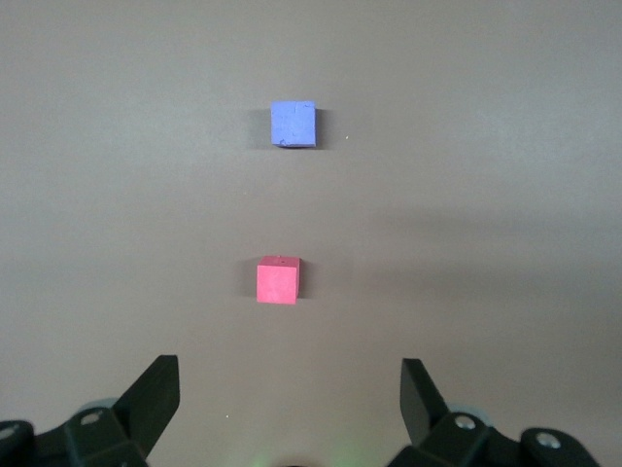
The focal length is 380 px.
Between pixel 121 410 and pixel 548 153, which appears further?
pixel 548 153

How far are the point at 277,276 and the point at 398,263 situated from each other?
7.92 inches

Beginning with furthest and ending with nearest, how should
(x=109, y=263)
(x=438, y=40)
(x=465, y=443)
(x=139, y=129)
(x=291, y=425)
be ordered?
(x=291, y=425)
(x=109, y=263)
(x=139, y=129)
(x=438, y=40)
(x=465, y=443)

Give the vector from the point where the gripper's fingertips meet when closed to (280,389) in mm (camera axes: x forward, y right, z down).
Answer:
(501, -49, 207)

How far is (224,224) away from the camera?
2.025ft

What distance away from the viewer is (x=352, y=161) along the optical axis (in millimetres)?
593

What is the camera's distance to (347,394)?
2.175ft

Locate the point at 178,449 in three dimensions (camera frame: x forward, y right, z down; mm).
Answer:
(694, -252, 392)

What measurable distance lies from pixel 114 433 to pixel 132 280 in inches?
23.31

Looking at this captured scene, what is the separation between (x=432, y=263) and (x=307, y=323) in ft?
0.762

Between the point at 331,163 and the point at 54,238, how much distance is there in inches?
18.98

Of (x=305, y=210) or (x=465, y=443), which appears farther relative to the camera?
(x=305, y=210)

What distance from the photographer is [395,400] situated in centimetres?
66.1

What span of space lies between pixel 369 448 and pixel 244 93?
2.122 ft

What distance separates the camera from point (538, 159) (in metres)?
0.583

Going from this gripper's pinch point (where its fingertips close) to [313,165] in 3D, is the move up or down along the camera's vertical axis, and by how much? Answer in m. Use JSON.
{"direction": "up", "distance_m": 0.176}

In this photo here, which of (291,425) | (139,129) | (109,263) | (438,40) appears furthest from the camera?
(291,425)

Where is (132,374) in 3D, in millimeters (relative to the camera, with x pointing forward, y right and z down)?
(670, -325, 244)

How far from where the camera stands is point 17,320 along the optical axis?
65.8 cm

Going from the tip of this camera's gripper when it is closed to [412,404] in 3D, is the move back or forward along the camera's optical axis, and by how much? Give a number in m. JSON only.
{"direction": "back", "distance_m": 0.029}

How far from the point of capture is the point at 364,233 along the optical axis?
24.11 inches

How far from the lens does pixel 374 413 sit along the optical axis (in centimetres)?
66.7

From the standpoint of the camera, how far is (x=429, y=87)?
57.0 centimetres

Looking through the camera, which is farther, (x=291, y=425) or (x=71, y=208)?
(x=291, y=425)

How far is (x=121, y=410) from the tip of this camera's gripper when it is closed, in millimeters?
70

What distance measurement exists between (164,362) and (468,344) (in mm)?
607

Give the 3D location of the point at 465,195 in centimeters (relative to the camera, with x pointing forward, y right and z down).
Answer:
(59.6, 24.0, -6.8)
